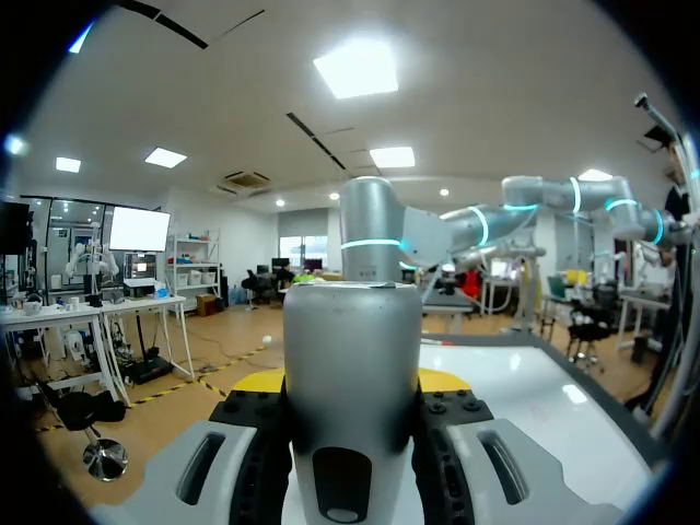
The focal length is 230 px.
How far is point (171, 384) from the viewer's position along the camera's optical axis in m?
1.310

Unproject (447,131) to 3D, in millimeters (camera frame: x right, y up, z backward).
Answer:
(1124, 1693, -2292)

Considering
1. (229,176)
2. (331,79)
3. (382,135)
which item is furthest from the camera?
(229,176)

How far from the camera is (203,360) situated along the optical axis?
6.333ft

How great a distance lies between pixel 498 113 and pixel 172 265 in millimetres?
5379

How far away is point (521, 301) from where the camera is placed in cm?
193.1

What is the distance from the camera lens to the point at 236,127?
2107 millimetres

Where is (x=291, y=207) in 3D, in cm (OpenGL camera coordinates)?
(-155.7, 154.7, -534.8)

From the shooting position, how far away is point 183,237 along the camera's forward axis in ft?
11.424

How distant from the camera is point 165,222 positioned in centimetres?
154.2

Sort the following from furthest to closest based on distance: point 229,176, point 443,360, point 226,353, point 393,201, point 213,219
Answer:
1. point 213,219
2. point 229,176
3. point 226,353
4. point 443,360
5. point 393,201

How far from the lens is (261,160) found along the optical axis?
10.090 ft

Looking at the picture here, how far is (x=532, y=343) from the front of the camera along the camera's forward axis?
61.0cm

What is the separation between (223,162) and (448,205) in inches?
182.95

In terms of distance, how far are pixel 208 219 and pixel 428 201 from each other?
491.5 cm

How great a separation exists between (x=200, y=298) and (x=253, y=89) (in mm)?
3600

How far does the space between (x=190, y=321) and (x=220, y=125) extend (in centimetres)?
308.6

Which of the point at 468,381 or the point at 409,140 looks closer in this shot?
the point at 468,381

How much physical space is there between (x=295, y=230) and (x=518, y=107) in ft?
17.092

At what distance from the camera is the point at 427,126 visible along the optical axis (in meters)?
2.248

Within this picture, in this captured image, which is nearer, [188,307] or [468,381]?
[468,381]

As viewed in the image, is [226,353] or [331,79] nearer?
[331,79]

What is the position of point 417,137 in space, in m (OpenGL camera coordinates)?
(0.783, 1.696, -2.518)
